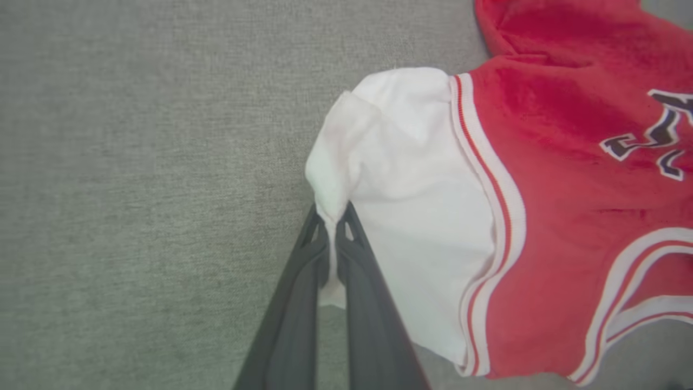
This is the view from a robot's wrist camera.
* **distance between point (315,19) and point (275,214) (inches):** 5
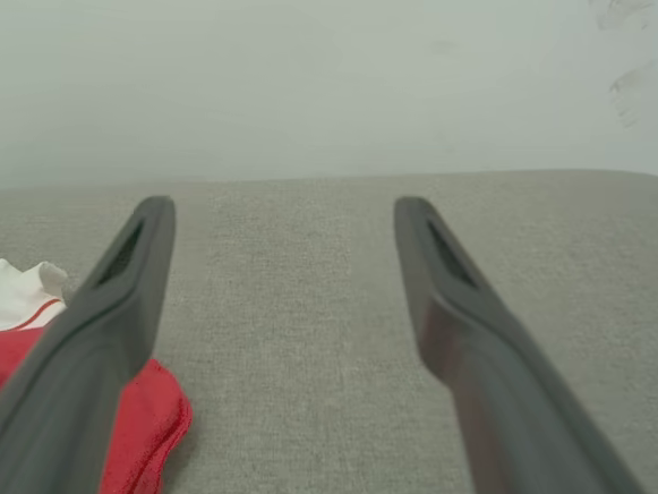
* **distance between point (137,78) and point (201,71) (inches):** 3
